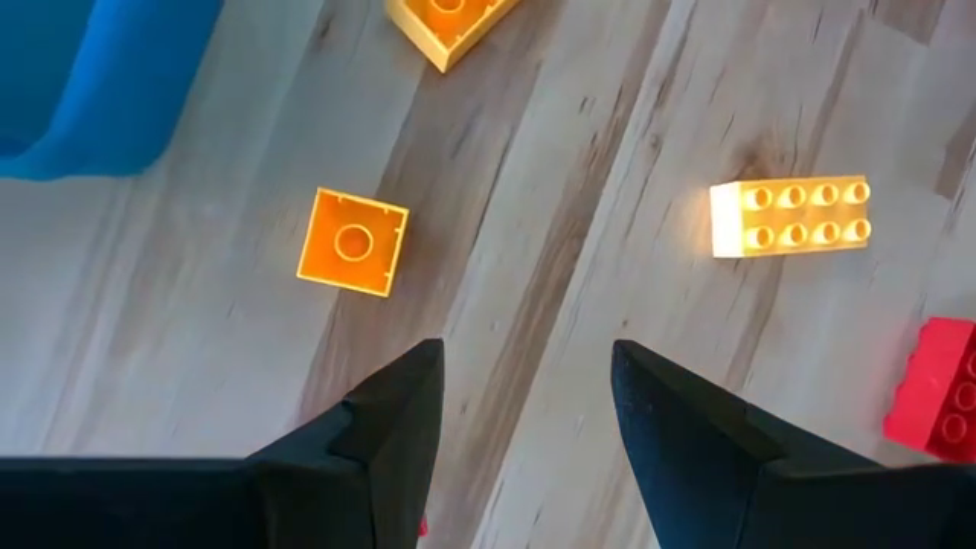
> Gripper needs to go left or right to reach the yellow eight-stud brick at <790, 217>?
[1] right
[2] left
[1]
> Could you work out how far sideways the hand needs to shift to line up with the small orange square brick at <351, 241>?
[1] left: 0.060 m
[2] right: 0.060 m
[1]
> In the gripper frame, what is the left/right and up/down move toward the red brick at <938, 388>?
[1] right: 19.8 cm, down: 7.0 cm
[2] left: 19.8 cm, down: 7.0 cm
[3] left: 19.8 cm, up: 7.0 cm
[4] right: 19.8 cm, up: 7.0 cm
[1]
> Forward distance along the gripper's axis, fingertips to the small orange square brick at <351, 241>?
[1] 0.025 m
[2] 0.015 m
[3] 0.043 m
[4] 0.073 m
[4]
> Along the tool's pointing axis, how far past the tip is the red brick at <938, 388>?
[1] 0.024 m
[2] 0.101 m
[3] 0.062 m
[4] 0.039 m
[2]
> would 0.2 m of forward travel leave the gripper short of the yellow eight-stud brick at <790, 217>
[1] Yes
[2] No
[2]
